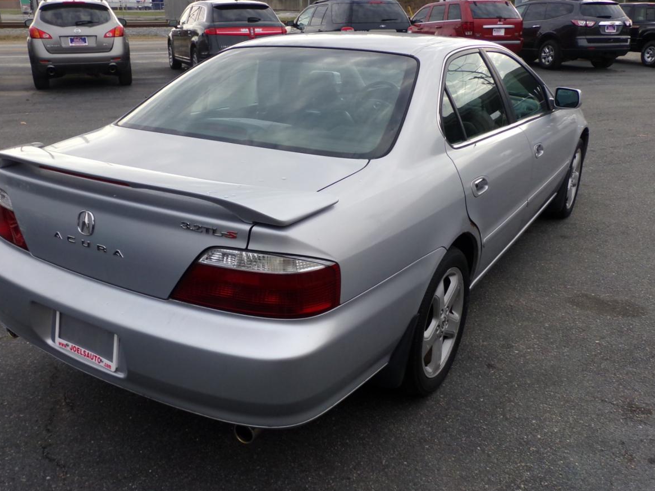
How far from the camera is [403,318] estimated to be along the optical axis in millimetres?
2512

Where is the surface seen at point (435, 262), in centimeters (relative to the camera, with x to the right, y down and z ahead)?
(44, 7, 269)

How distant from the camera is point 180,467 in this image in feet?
8.20

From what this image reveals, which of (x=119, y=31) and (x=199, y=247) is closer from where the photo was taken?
(x=199, y=247)

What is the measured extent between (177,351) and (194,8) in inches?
519

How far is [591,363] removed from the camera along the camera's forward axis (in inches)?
131

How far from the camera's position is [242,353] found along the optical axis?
2035 mm

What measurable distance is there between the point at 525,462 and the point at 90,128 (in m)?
7.57

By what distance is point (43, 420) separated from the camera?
2.75 meters

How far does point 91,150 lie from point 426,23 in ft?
50.9

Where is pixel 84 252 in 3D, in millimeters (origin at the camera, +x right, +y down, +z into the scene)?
(-866, 24, 2322)

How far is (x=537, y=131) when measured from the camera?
4.22 meters

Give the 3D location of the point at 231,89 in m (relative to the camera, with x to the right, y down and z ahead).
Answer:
(-0.49, -0.80, 3.32)

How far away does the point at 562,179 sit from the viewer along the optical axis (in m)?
5.09

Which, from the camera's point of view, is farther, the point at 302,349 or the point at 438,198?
the point at 438,198

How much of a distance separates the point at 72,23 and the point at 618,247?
10.3m

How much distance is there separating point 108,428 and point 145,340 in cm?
77

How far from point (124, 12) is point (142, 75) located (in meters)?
61.8

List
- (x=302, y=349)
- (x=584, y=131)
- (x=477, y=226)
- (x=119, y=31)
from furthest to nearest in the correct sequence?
(x=119, y=31) → (x=584, y=131) → (x=477, y=226) → (x=302, y=349)

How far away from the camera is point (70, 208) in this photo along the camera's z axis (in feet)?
7.69

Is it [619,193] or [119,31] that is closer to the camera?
[619,193]

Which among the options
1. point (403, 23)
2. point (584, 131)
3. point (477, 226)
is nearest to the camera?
point (477, 226)

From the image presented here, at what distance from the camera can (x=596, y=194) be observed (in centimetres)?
639
